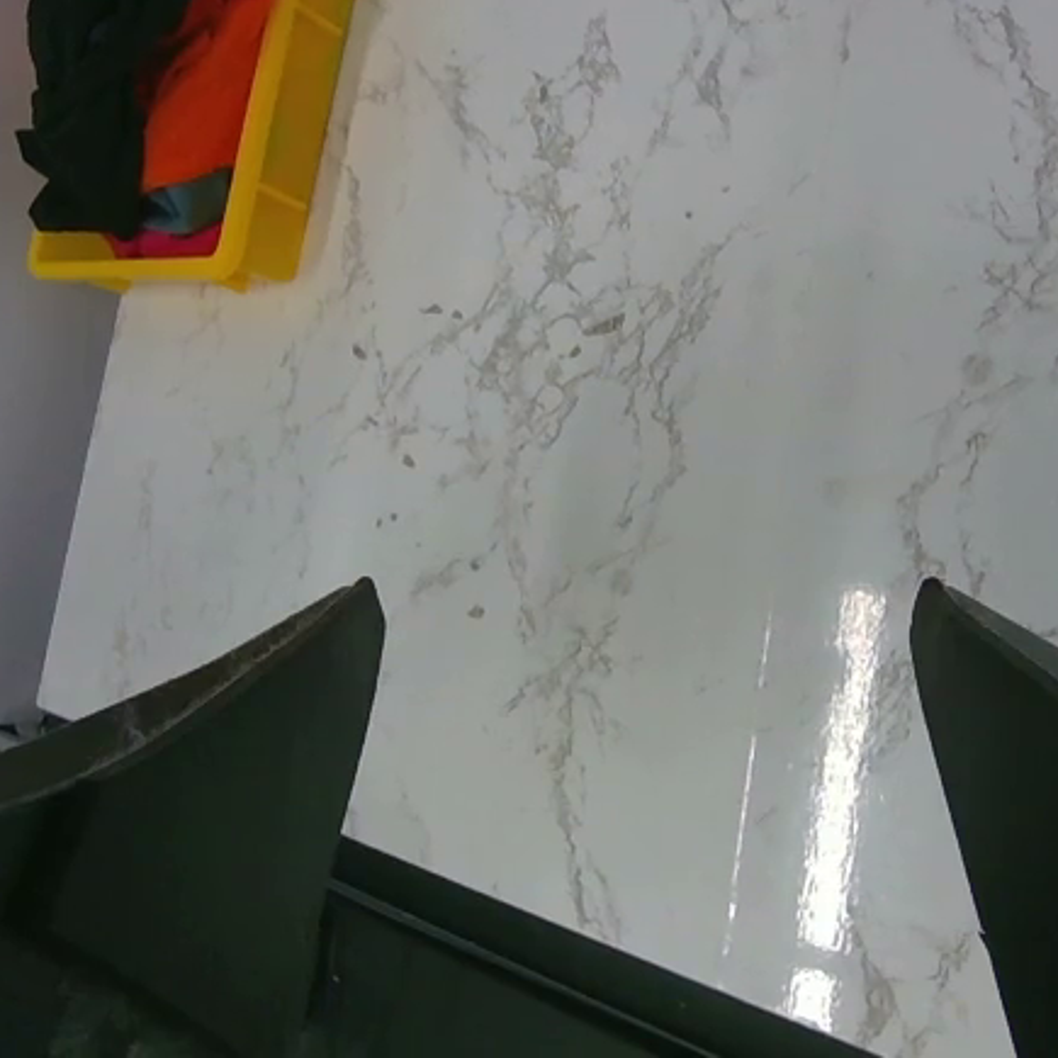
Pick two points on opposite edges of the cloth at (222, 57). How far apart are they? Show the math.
Actual size ~ 5.1 cm
Edges: (173, 46), (256, 66)
Size in pixels = sqrt((256 - 173)**2 + (66 - 46)**2) = 85 px
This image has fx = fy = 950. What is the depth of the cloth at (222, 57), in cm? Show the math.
Distance = focal length * actual size / size in pixels = 950 * 5.1 / 85 = 57.0 cm
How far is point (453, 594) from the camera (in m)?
0.53
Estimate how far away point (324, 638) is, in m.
0.12
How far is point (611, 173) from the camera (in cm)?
51.6
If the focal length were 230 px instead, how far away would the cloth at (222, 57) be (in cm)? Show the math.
Distance = focal length * actual size / size in pixels = 230 * 5.1 / 85 = 13.8 cm
